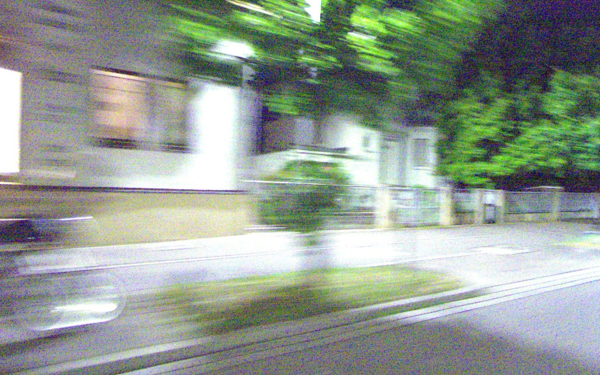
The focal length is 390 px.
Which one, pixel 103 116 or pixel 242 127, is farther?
pixel 242 127

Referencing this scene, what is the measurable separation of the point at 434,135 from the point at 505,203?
4.99 metres

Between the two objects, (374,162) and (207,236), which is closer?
(207,236)

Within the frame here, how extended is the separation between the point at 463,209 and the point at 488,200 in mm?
1857

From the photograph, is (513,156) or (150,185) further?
(513,156)

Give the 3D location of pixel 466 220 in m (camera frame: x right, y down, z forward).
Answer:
(5.82, 1.12, 13.90)

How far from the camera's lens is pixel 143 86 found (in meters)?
7.73

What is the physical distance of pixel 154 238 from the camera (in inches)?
310

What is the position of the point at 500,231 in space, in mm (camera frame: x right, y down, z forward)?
(5854, 1254, 11659)

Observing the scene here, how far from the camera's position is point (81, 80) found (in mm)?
7060

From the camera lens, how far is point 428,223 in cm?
1268

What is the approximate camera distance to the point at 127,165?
7.63m

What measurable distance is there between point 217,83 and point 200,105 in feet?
13.2

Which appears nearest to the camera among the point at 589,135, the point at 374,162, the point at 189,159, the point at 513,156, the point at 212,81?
the point at 212,81

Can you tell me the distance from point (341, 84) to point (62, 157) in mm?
5560

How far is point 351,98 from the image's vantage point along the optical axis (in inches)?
190

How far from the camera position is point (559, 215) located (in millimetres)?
17691

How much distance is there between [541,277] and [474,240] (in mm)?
3419

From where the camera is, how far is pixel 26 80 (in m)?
6.61

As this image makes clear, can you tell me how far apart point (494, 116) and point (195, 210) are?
1118cm

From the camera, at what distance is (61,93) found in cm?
691

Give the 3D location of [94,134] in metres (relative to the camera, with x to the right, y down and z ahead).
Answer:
(-3.95, -0.99, 7.24)

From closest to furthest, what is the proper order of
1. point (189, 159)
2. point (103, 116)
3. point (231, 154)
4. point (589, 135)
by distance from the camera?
point (103, 116) < point (189, 159) < point (231, 154) < point (589, 135)
